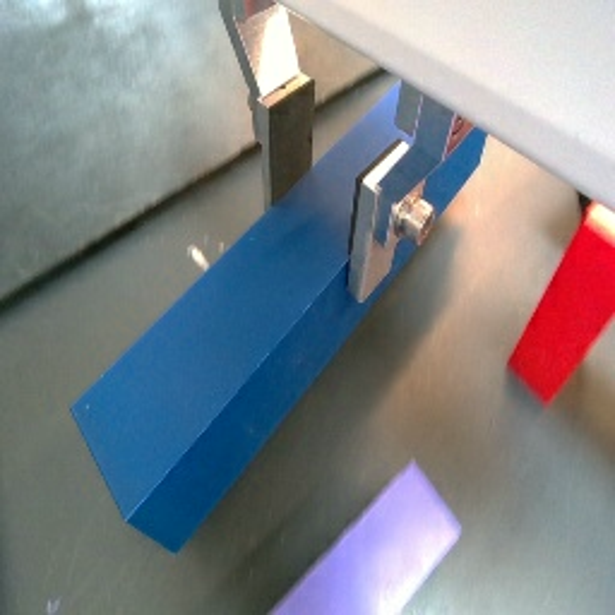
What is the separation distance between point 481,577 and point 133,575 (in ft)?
0.41

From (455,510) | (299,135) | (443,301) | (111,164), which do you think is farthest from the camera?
(111,164)

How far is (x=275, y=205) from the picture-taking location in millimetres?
168

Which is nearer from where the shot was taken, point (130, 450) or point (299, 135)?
point (130, 450)

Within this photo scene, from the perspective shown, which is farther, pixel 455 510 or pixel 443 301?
pixel 443 301

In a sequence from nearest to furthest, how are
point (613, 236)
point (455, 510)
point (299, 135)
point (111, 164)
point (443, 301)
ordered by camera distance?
point (613, 236)
point (455, 510)
point (299, 135)
point (443, 301)
point (111, 164)

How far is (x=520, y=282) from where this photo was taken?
0.19 m

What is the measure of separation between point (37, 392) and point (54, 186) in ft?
0.28

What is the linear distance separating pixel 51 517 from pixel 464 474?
0.17 meters

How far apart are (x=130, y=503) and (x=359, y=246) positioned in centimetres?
10.0

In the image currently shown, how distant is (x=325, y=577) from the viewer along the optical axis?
0.353 ft

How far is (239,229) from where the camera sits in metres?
0.22

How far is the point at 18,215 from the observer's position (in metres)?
0.20

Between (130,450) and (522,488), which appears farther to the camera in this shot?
(522,488)

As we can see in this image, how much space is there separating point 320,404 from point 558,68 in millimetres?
128

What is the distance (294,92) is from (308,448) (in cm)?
10.8

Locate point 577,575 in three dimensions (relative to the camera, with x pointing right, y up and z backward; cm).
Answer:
(9.6, -6.9, -12.9)

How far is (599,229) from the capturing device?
0.370 ft

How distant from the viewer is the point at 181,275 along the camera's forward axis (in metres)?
0.21

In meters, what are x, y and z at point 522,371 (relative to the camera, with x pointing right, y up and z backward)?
(0.096, -0.020, -0.161)

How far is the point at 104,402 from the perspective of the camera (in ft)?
0.43

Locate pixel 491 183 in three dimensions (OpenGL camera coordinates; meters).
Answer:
(0.113, 0.056, -0.222)

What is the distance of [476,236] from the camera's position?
204 millimetres
